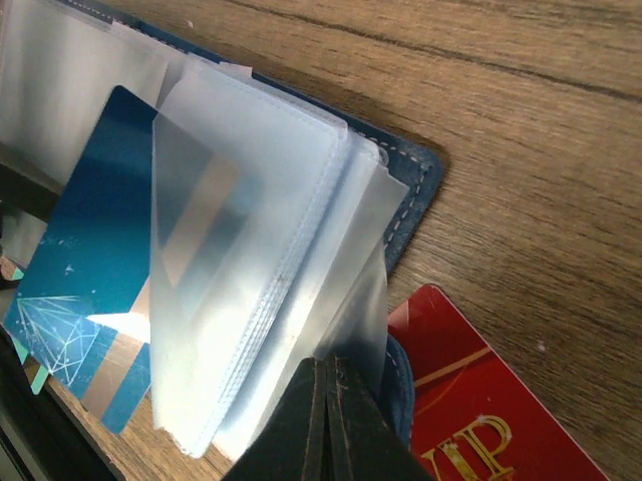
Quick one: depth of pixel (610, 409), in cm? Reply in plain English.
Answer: About 7.2 centimetres from the camera.
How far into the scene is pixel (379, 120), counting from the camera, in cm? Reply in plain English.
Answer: The camera is 9.2 centimetres from pixel (379, 120).
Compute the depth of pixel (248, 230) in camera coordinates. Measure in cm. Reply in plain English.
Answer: I'd say 9.2 centimetres.
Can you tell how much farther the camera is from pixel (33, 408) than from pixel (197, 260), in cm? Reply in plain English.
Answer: It's 10.4 centimetres farther away.
